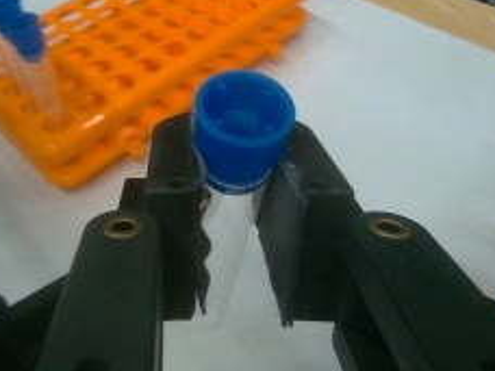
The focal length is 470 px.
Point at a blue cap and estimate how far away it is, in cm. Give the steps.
Position in the image: (244, 105)
Opposite edges: (244, 70), (244, 192)
Apparent span = 192 - 70 = 122 px
Actual span ~ 2.3 cm
Distance = focal length * actual span / apparent span = 470 * 2.3 / 122 = 8.9 cm
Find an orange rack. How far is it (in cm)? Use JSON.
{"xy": [200, 14], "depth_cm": 32.9}
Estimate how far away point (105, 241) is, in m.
0.068
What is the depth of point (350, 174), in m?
0.282
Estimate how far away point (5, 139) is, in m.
0.326
